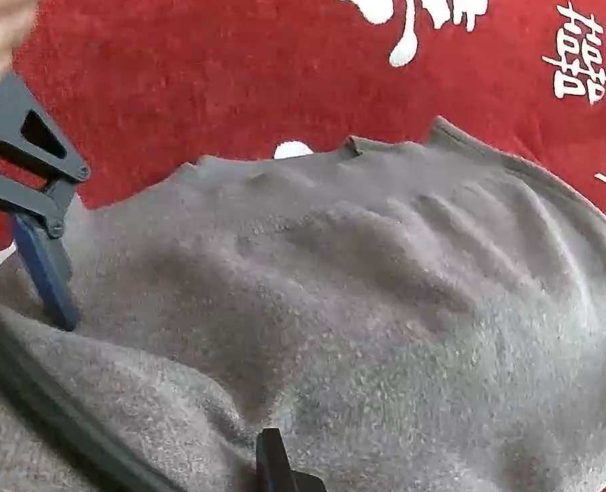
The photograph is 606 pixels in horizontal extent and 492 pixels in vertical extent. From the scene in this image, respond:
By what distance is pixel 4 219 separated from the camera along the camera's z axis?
0.798 ft

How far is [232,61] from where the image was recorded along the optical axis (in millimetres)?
275

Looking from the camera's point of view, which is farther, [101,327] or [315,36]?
[315,36]

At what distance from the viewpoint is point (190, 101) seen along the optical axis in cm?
27.7

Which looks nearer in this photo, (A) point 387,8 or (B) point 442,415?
(B) point 442,415

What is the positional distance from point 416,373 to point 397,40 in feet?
0.957

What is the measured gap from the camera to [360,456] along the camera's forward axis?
0.404 feet

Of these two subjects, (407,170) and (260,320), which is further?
(407,170)

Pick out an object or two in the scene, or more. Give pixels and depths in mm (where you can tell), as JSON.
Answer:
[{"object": "black cable", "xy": [79, 435]}, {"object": "small grey knitted garment", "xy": [381, 314], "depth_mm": 164}]

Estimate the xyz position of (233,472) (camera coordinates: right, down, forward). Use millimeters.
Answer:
(-18, 62, 101)

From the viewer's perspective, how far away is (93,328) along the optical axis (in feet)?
0.543

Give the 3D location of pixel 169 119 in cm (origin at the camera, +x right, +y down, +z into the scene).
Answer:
(-9.0, -9.3, 27.8)

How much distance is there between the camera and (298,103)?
1.044 ft

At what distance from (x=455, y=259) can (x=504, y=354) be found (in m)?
0.059

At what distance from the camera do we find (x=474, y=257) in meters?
0.204

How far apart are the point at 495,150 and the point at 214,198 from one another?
0.237m

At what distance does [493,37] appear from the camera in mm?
374

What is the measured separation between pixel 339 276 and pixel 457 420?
0.082 metres
